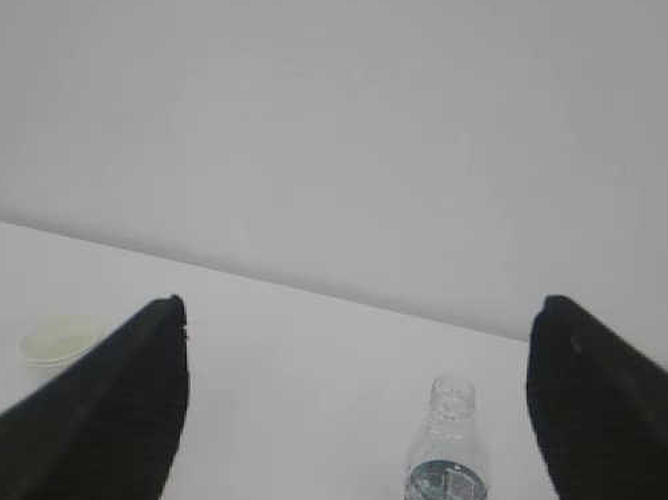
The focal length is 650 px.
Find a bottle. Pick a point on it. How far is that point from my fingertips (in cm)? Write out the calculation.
Where the fingertips would meet: at (353, 320), depth ≈ 12.1 cm
Bottle: at (447, 455), depth ≈ 44.5 cm
Forward = object depth - fingertip depth = 44.5 - 12.1 = 32.4 cm
Right of the fingertips ≈ 6.0 cm
Down from the fingertips ≈ 15.9 cm
Total distance = √(forward² + right² + down²) = √(32.4² + 6.0² + 15.9²) = 36.6 cm
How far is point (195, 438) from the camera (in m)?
0.620
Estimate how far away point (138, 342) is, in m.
0.097
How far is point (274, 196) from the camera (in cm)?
80.4
